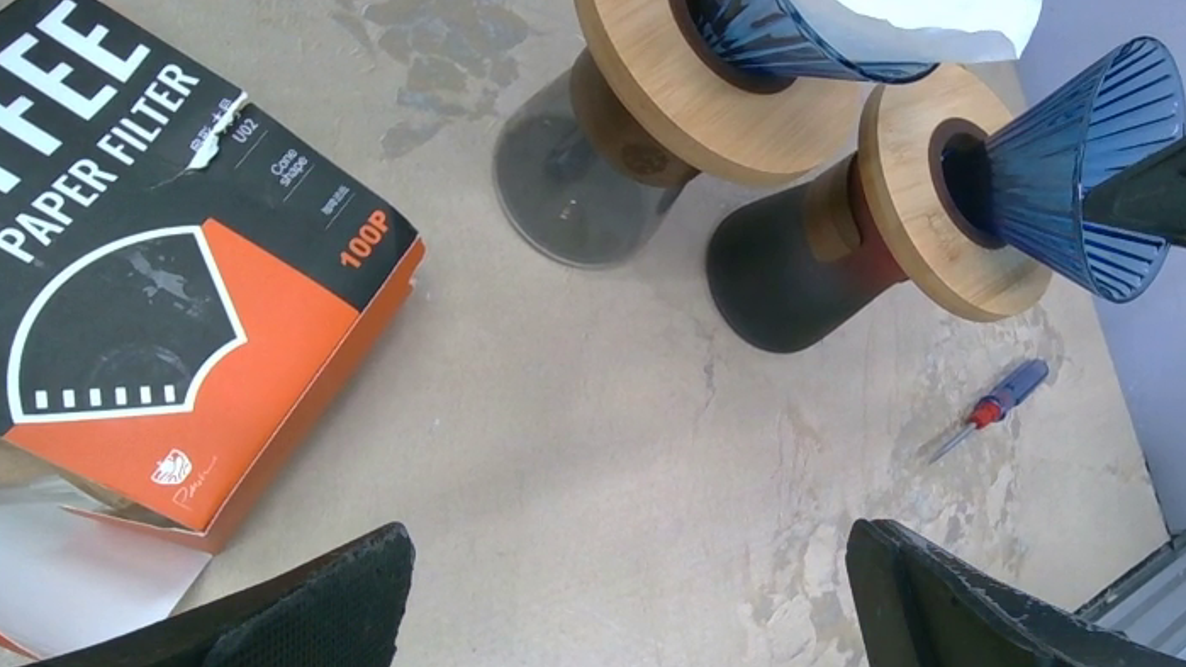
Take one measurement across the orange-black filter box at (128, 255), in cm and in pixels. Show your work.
Real size: about 12.9 cm
Edges: (15, 444), (231, 85)
Size in pixels = sqrt((231 - 15)^2 + (444 - 85)^2) = 419 px
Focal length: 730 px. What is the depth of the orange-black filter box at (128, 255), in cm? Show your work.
Depth = focal length * real size / size in pixels = 730 * 12.9 / 419 = 22.5 cm
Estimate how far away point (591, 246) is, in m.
0.357
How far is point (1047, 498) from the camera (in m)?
0.545
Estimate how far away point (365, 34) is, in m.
0.330
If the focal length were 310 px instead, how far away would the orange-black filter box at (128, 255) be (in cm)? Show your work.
Depth = focal length * real size / size in pixels = 310 * 12.9 / 419 = 9.5 cm
